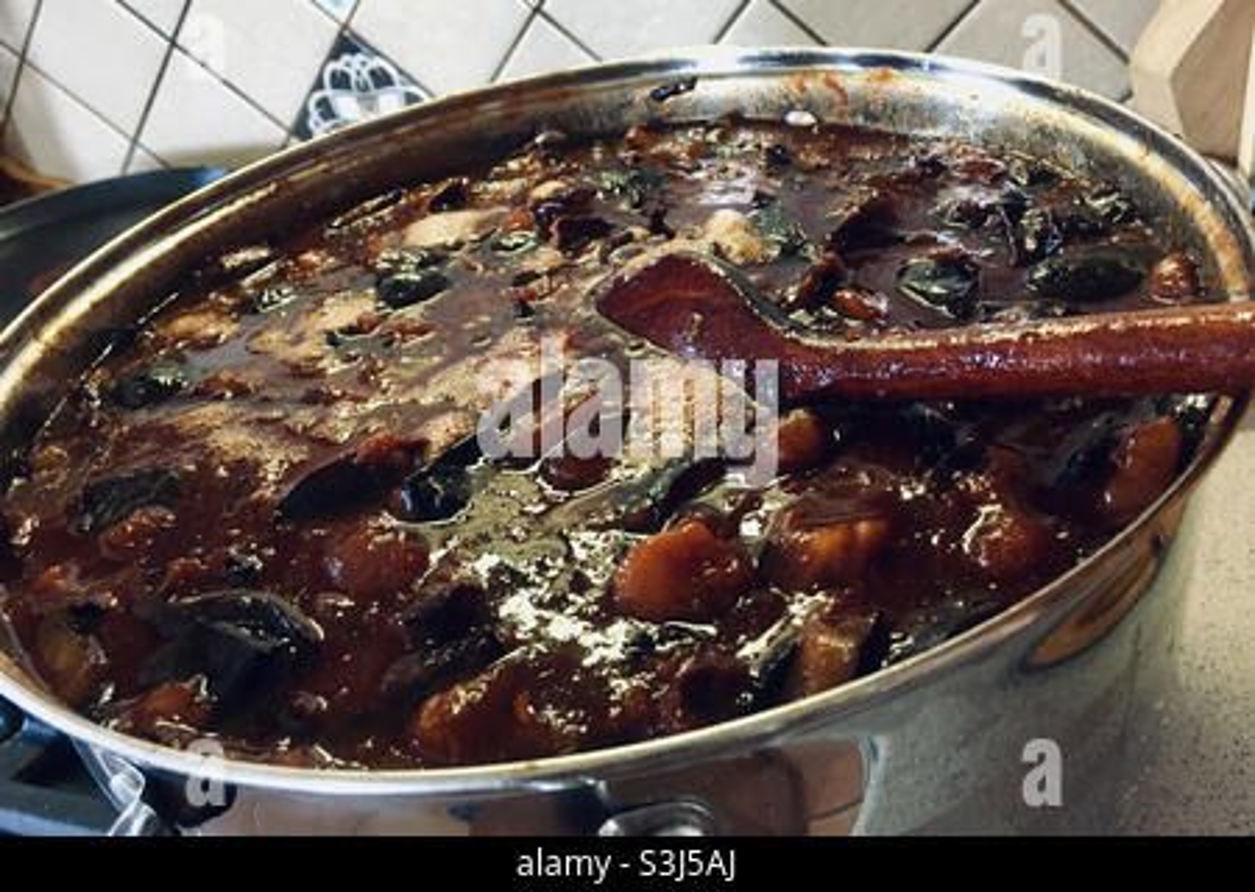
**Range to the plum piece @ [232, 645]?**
Around 457 mm.

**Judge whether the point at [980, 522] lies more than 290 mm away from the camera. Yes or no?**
Yes.

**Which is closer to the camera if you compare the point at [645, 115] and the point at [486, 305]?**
The point at [486, 305].

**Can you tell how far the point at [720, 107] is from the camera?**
Around 662 mm.

